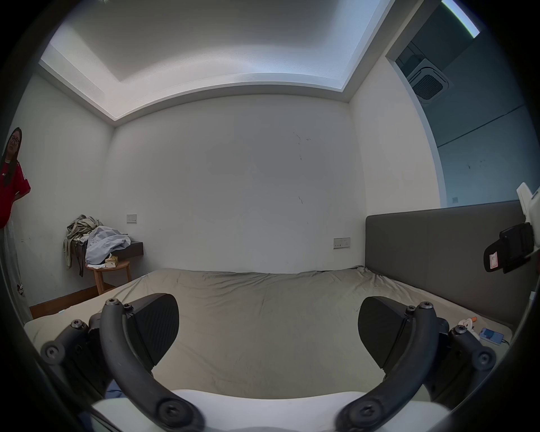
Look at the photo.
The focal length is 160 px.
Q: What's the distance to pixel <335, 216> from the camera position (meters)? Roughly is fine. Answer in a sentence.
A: From the viewpoint of this photo, pixel <335, 216> is 1.4 metres away.
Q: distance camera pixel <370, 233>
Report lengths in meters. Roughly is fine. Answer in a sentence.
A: From the look of it, pixel <370, 233> is 1.2 metres from the camera.
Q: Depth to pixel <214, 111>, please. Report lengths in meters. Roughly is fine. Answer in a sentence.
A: Looking through the camera, pixel <214, 111> is about 1.4 metres away.
